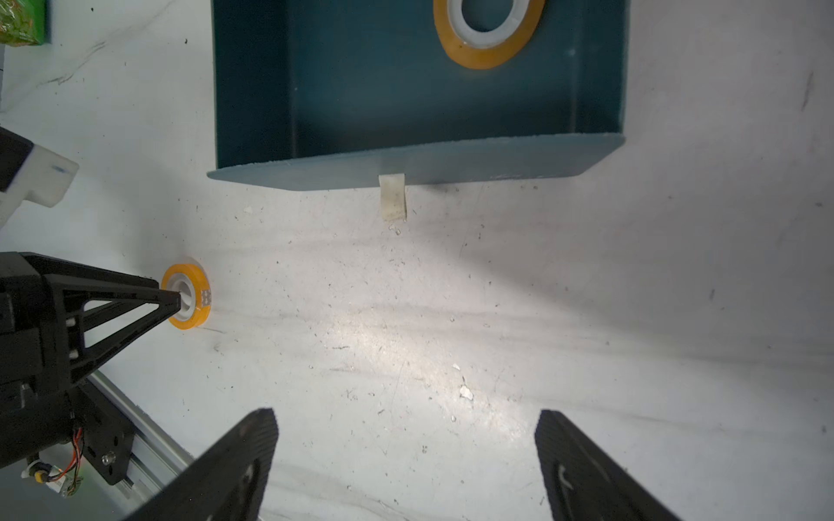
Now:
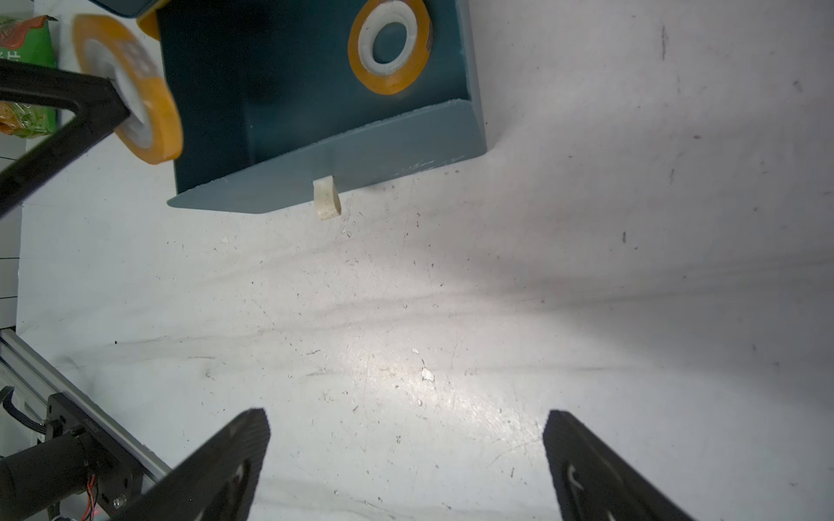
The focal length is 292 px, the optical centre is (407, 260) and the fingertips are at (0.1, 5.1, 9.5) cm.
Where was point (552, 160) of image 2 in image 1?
[649, 197]
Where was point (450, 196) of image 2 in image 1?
[522, 213]
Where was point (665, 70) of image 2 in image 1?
[801, 123]
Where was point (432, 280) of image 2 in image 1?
[487, 299]
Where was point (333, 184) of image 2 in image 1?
[404, 183]
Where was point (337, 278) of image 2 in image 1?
[377, 276]
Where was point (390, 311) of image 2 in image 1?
[434, 321]
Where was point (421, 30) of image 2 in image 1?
[532, 10]
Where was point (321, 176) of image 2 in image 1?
[390, 172]
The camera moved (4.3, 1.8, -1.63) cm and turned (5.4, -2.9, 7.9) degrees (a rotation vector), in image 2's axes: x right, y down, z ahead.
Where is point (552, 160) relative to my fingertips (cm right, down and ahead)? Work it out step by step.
Match in image 1: (649, 197)
Lens distortion: small
With the camera's turn undone = (649, 197) rotated by (-5.4, 2.9, -7.9) degrees = (660, 189)
Disparity in x = 660 - 552 = 108 px
Pixels from centre = 660 - 407 = 253 px
Depth = (focal length × move right - pixels from centre × move ahead) / disparity = (292 × 4.3 - 253 × (-1.63)) / 108 = (1255.6 - (-412.39)) / 108 = 1667.99 / 108 = 15.4 cm
Right of the camera ≈ 7.7 cm
Down from the camera ≈ -5.0 cm
Offset = (right, down, depth) - fingertips = (7.7, -5.0, 15.4) - (0.1, 5.1, 9.5) = (7.6, -10.1, 5.9) cm
Between the fingers? no
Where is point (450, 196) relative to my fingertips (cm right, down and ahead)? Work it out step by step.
Match in image 1: (522, 213)
Lens distortion: small
With the camera's turn undone = (522, 213) rotated by (-5.4, 2.9, -7.9) degrees = (532, 224)
Disparity in x = 532 - 450 = 82 px
Pixels from centre = 532 - 407 = 125 px
Depth = (focal length × move right - pixels from centre × move ahead) / disparity = (292 × 4.3 - 125 × (-1.63)) / 82 = (1255.6 - (-203.75)) / 82 = 1459.35 / 82 = 17.8 cm
Right of the camera ≈ 2.6 cm
Down from the camera ≈ -3.7 cm
Offset = (right, down, depth) - fingertips = (2.6, -3.7, 17.8) - (0.1, 5.1, 9.5) = (2.5, -8.8, 8.3) cm
Between the fingers? no
